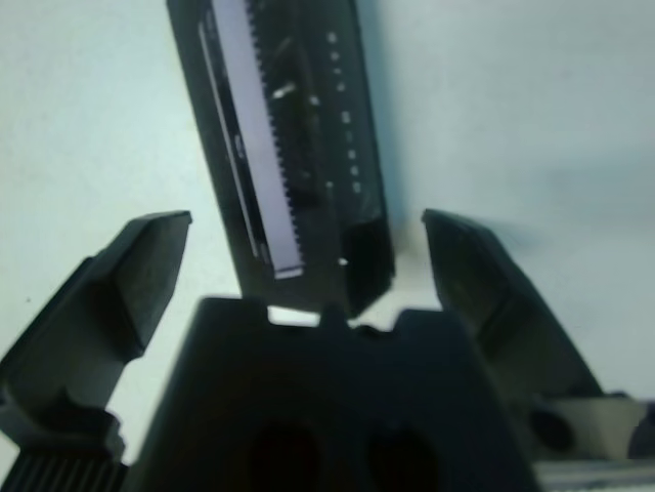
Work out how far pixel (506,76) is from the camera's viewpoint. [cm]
Depth: 10 centimeters.
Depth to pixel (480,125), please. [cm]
About 10 centimeters.
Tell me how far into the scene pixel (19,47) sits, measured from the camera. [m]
It's 0.13 meters away.
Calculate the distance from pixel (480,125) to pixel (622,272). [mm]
Somewhere around 76 millimeters.
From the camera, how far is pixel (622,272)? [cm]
The depth is 11 centimeters.
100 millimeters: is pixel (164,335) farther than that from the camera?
yep
